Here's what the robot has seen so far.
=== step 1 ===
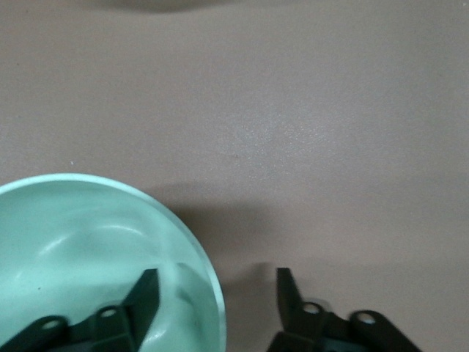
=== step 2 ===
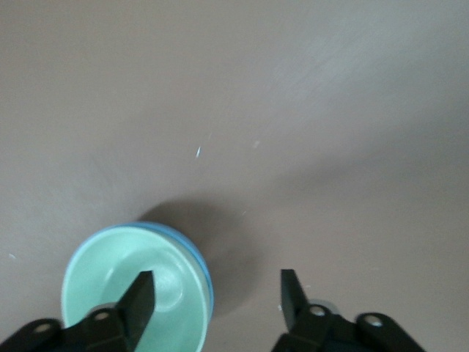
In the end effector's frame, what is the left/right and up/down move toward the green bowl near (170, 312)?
Left by 5.4 cm, then down by 8.7 cm
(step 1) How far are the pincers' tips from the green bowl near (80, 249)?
Approximately 7.9 cm
